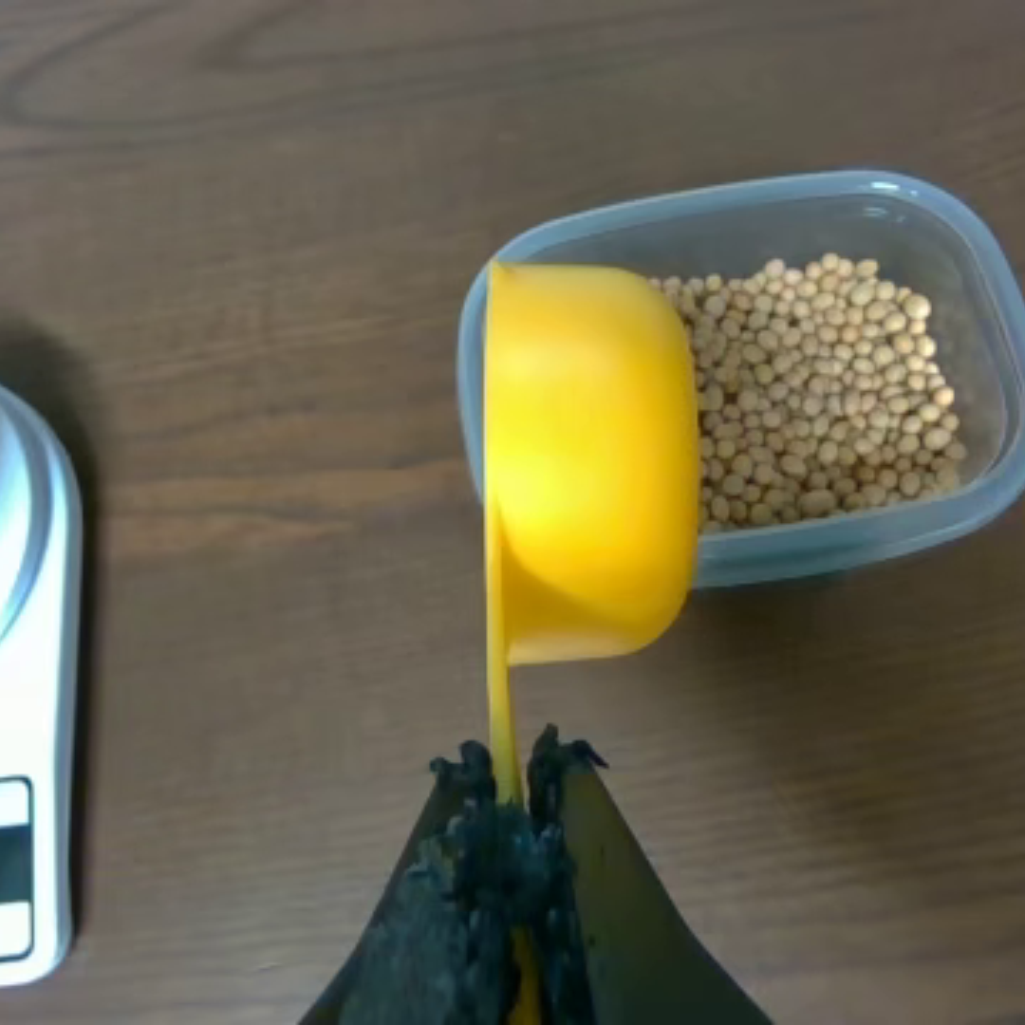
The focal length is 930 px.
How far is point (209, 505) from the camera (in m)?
0.35
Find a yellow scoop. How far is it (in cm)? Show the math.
Position in the image: (565, 474)
Endpoints: (485, 532), (696, 532)
Span in pixels = 696 - 485 = 211 px
Actual span ≈ 2.7 cm
Distance from the camera = focal length * actual span / span in pixels = 930 * 2.7 / 211 = 11.9 cm
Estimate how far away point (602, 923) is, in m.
0.06
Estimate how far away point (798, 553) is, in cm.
24.1
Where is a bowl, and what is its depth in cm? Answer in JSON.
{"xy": [881, 214], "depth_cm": 28.1}
